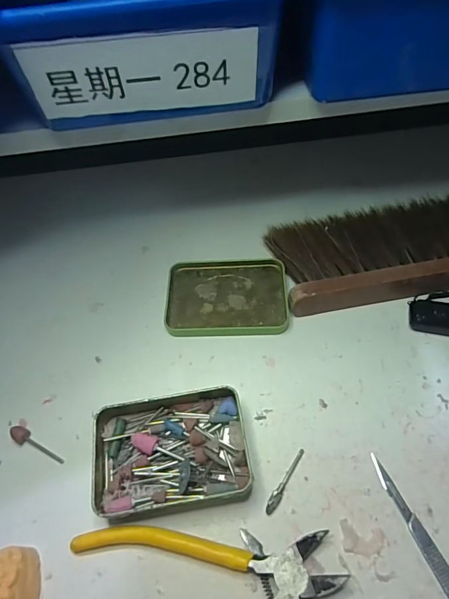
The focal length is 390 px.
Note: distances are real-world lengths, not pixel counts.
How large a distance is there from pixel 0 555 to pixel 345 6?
33.1 centimetres

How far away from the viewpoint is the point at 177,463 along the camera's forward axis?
0.249 m

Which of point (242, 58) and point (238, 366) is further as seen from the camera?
point (238, 366)

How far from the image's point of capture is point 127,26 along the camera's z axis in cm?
18.0

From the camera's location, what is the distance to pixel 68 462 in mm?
260

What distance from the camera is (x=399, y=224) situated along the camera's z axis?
332 mm

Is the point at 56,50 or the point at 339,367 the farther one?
the point at 339,367

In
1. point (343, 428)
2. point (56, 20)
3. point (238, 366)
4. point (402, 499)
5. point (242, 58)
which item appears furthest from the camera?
point (238, 366)

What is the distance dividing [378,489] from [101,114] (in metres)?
0.277

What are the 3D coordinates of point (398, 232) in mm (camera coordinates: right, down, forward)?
(146, -57, 327)

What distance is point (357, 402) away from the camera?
0.271m

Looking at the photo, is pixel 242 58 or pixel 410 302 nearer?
pixel 242 58

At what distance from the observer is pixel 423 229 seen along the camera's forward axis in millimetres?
326

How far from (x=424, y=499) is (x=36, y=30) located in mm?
325

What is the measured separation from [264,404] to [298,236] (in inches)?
5.62

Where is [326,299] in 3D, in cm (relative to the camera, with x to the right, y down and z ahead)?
(7.7, 0.0, 29.2)

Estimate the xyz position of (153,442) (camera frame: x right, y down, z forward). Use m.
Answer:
(-0.045, 0.092, 0.250)

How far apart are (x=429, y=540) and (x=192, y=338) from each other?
19.7cm

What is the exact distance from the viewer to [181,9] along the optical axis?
174 mm

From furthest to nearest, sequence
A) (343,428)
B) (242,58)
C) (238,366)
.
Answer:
(238,366) > (343,428) > (242,58)

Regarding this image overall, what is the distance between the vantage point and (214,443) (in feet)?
0.822

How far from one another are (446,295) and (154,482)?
0.841 feet

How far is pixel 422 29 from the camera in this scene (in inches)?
7.61
